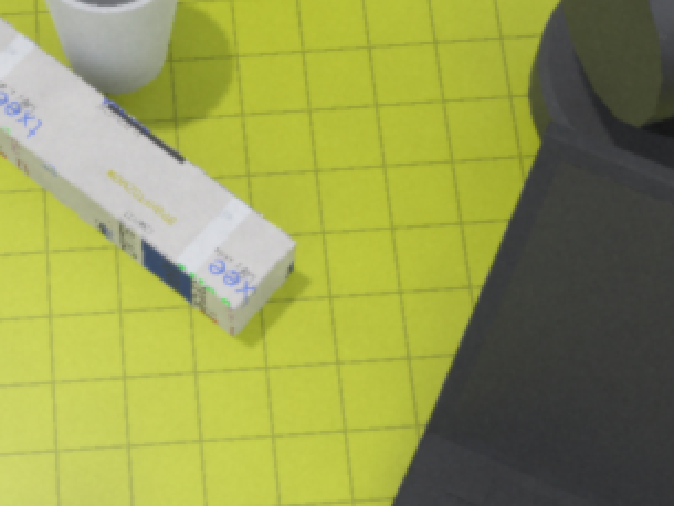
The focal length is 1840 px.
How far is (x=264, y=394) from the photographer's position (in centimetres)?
81.6

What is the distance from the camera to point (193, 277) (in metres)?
0.799

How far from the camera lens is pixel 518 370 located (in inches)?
29.71

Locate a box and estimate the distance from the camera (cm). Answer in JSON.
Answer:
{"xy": [104, 166], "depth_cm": 81.6}

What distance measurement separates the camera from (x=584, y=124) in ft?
2.755
